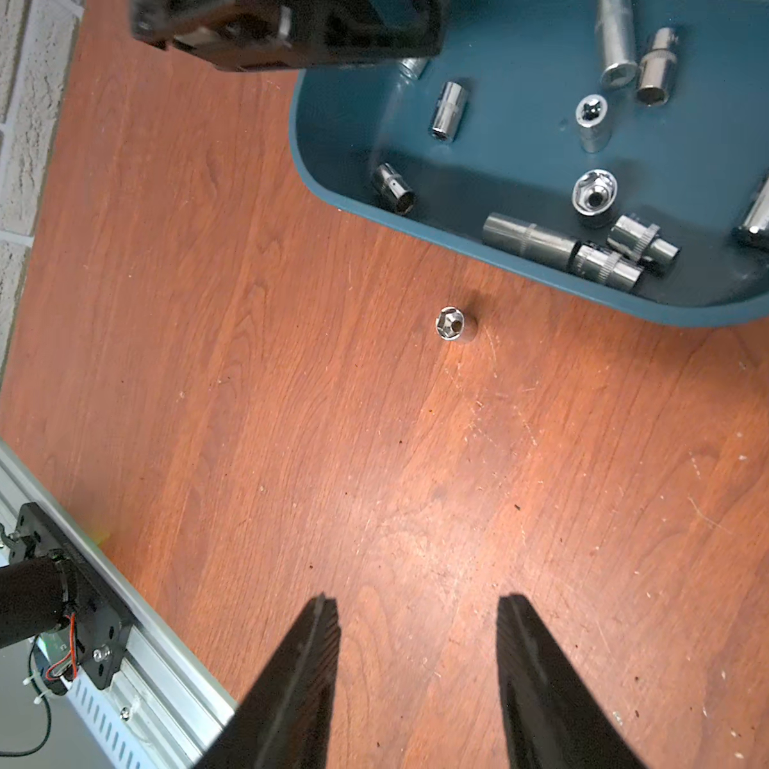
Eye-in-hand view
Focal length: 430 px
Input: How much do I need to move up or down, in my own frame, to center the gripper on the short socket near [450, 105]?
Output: 108 millimetres up.
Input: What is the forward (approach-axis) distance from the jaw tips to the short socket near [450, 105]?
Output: Approximately 217 millimetres.
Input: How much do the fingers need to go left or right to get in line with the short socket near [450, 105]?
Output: 13 millimetres to the right.
